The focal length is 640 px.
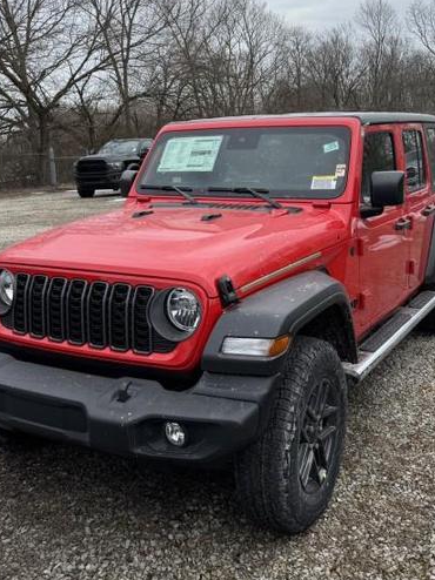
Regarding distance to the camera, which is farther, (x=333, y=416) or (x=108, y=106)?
(x=108, y=106)

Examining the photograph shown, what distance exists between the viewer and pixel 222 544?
280 cm

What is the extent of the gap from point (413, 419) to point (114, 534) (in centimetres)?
191

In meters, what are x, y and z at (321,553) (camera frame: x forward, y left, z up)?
(2.72, -0.43, -1.08)

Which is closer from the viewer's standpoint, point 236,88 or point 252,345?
point 252,345

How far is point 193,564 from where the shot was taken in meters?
2.69

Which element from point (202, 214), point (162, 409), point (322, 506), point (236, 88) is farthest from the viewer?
point (236, 88)

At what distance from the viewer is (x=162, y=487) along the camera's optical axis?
3199 millimetres

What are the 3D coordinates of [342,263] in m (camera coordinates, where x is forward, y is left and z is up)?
(3.41, -0.67, 0.14)

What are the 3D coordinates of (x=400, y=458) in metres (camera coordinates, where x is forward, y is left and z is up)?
(3.43, -0.96, -0.88)

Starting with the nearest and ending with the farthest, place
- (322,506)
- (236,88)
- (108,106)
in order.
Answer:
(322,506), (108,106), (236,88)

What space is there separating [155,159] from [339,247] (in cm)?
157

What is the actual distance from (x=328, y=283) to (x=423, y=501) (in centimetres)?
111

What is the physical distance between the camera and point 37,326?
284 centimetres

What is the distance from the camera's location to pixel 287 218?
132 inches

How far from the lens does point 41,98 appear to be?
26252 millimetres

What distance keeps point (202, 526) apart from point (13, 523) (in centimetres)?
86

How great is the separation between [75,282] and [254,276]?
76 centimetres

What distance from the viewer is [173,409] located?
239cm

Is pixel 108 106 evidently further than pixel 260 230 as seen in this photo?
Yes

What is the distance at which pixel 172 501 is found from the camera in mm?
3097

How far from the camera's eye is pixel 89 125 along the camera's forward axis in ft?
94.5

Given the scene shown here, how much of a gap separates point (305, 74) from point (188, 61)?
54.0 feet
